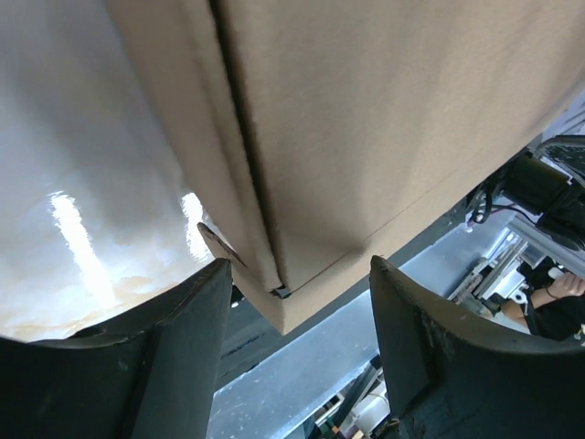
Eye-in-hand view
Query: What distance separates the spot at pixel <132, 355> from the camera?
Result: approximately 0.063 m
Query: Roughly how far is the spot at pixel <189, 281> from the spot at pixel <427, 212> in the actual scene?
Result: approximately 0.131 m
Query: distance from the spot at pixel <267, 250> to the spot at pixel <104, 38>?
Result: approximately 0.076 m
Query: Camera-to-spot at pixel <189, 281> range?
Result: approximately 0.114 m
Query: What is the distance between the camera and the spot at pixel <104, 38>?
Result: approximately 0.099 m
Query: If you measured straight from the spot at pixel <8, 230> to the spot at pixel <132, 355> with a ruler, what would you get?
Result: approximately 0.086 m
